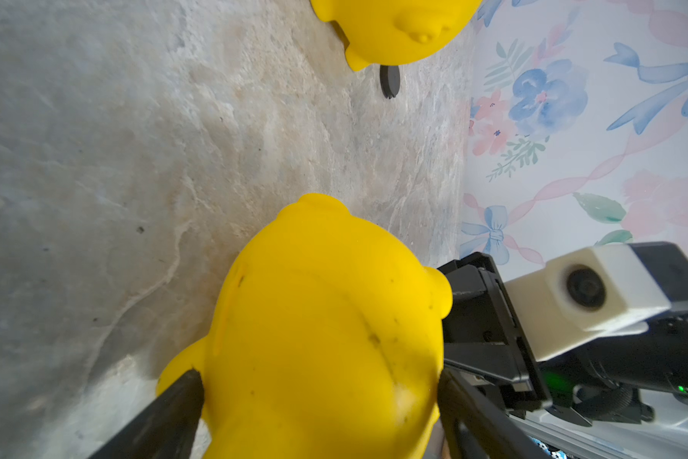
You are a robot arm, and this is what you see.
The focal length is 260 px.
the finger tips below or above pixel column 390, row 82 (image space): below
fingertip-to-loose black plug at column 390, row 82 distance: 255 millimetres
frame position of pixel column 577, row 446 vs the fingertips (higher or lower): lower
